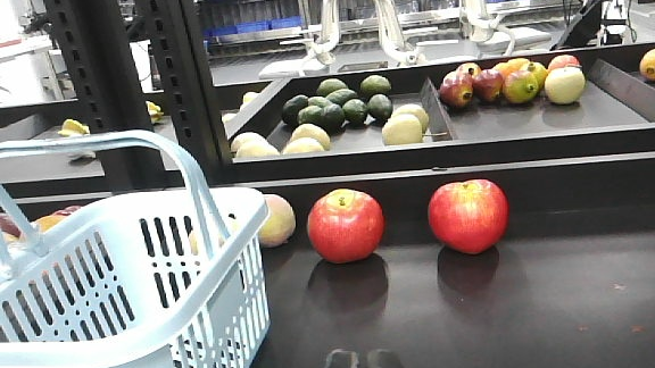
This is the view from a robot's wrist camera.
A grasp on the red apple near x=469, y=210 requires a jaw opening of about 9.5 cm.
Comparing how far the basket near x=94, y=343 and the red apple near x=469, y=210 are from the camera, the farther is the red apple.
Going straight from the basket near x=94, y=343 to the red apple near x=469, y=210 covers 44.9 cm.
